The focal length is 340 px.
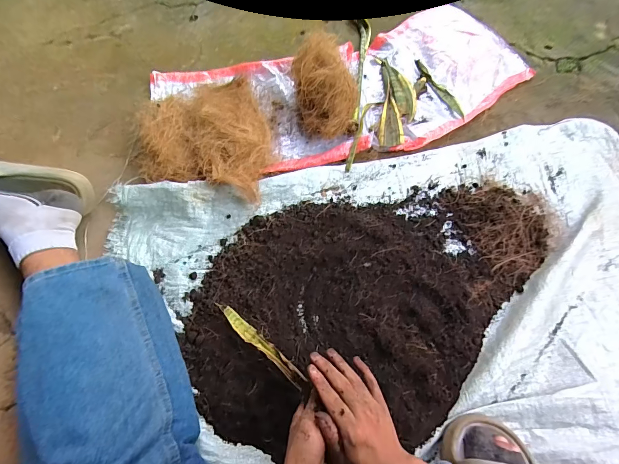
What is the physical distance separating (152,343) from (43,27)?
3.167 feet

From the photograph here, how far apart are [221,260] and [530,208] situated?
1.757ft

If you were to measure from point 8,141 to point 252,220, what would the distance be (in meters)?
0.57

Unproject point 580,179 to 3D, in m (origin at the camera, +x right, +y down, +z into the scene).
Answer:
(0.494, -0.096, 0.624)

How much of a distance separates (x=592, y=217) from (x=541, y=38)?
53.3 cm

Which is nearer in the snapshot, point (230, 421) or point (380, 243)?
point (230, 421)

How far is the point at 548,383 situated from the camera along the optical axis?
473mm

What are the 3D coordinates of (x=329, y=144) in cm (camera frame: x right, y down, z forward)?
(4.0, -17.3, 67.6)

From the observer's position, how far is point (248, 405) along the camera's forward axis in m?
0.45

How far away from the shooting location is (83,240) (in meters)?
0.59

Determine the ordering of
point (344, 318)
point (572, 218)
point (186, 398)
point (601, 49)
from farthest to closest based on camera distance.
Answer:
point (601, 49)
point (572, 218)
point (344, 318)
point (186, 398)

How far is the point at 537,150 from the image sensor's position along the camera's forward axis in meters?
0.66

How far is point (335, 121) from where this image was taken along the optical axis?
65.1cm

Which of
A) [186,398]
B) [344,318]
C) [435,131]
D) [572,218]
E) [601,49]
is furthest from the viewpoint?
[601,49]

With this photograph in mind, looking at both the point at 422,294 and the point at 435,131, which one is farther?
the point at 435,131

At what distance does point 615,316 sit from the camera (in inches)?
20.33

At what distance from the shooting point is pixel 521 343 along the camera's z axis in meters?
0.48

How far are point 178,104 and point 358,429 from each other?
0.62 meters

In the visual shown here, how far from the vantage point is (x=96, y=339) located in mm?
436

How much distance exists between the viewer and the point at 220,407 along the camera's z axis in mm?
449

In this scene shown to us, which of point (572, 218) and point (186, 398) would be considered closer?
point (186, 398)

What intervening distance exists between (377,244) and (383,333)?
0.481 ft

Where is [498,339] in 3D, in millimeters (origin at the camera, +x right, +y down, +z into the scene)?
(270, 153, 489)
